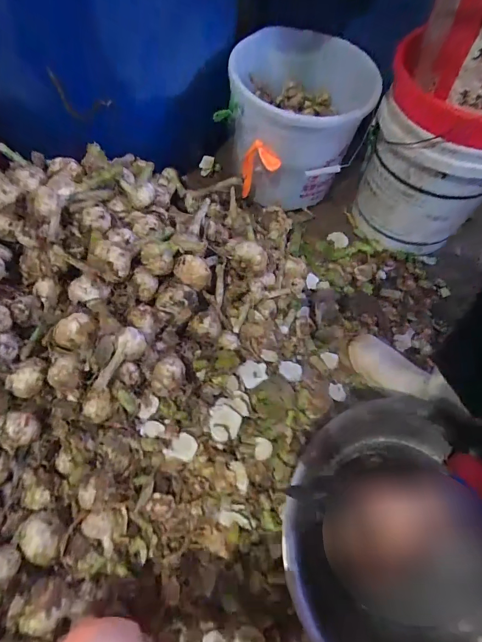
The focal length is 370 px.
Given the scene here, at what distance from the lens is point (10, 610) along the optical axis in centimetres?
40.8

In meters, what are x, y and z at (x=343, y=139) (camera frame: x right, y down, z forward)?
(0.181, -0.322, 0.651)

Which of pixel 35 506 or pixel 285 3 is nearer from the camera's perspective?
pixel 35 506

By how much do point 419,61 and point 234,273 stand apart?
44.0 centimetres

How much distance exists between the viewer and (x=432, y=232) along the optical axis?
0.711 meters

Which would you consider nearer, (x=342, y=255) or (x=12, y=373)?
(x=12, y=373)

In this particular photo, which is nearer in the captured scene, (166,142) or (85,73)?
(85,73)

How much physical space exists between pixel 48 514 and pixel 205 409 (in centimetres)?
23.0

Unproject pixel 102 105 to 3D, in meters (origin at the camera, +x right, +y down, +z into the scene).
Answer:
(-0.296, -0.463, 0.790)

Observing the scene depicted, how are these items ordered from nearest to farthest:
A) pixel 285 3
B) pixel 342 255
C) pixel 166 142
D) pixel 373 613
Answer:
pixel 373 613
pixel 285 3
pixel 342 255
pixel 166 142

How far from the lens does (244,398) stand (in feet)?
1.717

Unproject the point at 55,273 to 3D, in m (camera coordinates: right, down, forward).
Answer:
(-0.264, -0.067, 0.522)

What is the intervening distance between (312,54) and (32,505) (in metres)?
0.914

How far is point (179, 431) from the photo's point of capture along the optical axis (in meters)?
0.501

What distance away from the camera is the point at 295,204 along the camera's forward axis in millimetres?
775

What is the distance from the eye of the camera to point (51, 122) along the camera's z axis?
810 mm

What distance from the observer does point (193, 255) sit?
52.6 cm

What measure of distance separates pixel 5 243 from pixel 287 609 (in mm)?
634

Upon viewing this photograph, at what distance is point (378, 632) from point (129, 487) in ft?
1.105

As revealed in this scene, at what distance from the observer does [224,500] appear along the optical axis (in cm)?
48.8

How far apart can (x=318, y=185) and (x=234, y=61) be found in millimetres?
268

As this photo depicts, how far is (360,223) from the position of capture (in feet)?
2.561

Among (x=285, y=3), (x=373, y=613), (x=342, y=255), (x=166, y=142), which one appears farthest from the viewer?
(x=166, y=142)
